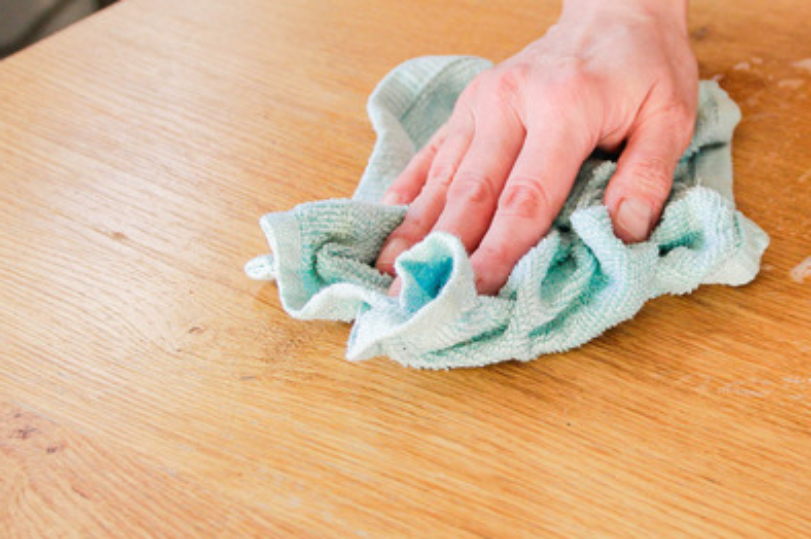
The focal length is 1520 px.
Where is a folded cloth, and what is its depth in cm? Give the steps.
Position in the image: (538, 282)
Edge pixels: (250, 262), (760, 229)
Size in pixels = √((760 − 250)² + (262 − 229)²) = 511 px
Physical size ≈ 24.0 cm
Distance from the camera = focal length × physical size ÷ size in pixels = 1520 × 24.0 ÷ 511 = 71.4 cm
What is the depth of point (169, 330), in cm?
69.3
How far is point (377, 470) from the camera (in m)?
0.635
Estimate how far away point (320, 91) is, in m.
0.876
